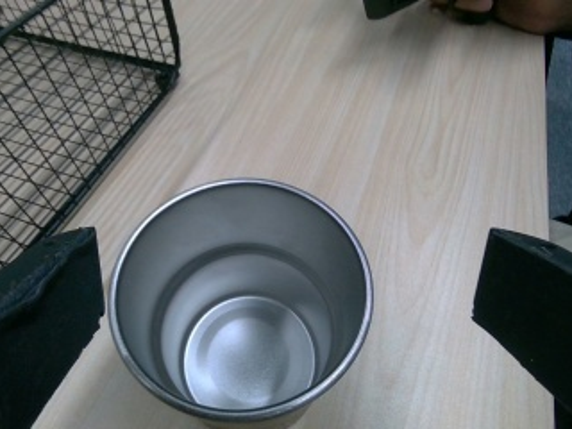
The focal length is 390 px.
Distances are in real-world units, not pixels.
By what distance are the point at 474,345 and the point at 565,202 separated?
3.635ft

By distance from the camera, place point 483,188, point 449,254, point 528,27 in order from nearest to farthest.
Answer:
point 449,254 → point 483,188 → point 528,27

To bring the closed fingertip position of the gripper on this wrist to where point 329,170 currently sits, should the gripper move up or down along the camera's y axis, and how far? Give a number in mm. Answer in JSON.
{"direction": "up", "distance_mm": 36}

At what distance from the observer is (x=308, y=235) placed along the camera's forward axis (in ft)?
0.490

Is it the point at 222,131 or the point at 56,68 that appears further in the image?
the point at 56,68

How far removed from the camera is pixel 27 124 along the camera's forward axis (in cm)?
27.2

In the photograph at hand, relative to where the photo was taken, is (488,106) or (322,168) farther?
(488,106)

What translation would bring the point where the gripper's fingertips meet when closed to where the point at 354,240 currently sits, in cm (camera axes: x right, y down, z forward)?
(2.2, 0.1, 1.3)

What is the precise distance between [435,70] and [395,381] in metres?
0.250

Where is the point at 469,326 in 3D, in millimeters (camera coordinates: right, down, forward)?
(90, 56, 200)

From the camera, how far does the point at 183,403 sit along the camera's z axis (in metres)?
0.095

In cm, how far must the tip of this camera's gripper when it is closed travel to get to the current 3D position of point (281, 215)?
3.6

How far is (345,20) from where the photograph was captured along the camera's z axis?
368mm

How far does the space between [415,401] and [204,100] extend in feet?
0.789

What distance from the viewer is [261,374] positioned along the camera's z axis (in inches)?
7.00

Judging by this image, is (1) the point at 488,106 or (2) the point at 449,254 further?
(1) the point at 488,106

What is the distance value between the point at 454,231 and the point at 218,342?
5.81 inches

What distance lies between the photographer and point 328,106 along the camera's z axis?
0.295 m

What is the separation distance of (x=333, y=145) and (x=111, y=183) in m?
0.151

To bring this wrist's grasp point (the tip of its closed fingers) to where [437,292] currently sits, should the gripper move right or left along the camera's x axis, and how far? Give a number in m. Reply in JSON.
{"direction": "right", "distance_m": 0.078}

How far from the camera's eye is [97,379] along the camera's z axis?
0.175 m

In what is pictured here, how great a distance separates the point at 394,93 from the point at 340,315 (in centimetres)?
21.5

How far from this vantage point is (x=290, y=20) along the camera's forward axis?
368 millimetres

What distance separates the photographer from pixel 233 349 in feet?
0.600

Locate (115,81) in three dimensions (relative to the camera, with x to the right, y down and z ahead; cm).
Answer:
(-13.8, -10.8, 30.3)

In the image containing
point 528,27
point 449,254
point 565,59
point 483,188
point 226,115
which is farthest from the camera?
point 565,59

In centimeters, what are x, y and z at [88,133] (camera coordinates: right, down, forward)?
(-14.3, -5.9, 26.8)
